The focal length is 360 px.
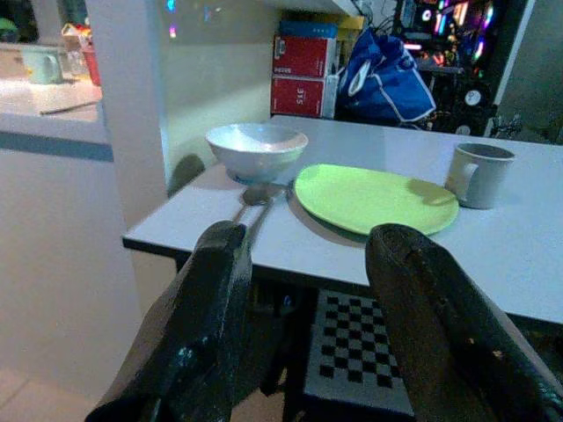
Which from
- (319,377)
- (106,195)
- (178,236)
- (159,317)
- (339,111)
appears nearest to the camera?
(159,317)

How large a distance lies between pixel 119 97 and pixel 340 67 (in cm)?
69.6

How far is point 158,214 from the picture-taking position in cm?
43.6

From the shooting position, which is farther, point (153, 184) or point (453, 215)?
point (153, 184)

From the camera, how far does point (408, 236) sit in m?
0.087

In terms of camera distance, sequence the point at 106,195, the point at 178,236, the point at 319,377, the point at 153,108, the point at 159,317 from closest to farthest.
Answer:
the point at 159,317, the point at 178,236, the point at 153,108, the point at 106,195, the point at 319,377

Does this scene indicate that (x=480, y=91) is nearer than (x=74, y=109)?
No

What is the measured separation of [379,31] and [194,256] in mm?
1469

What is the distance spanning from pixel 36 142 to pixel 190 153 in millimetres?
260

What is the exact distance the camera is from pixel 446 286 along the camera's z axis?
6.7 centimetres

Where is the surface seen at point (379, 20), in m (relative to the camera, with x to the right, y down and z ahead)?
(0.374, -0.704, 1.330)

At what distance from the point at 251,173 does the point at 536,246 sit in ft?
1.203

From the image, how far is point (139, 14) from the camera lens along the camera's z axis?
0.432 meters

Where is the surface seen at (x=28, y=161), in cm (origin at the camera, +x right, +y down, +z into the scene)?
(-44.1, -8.0, 61.8)

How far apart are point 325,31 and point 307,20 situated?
103mm

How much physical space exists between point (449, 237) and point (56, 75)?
0.947m

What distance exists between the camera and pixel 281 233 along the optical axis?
411 millimetres

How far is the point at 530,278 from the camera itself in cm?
36.1

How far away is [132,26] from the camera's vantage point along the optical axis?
1.449ft

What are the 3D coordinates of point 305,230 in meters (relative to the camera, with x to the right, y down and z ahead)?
(0.030, 0.028, 0.419)

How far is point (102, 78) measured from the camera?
0.487m

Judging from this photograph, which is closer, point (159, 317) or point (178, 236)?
point (159, 317)

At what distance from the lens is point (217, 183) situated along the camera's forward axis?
0.525m
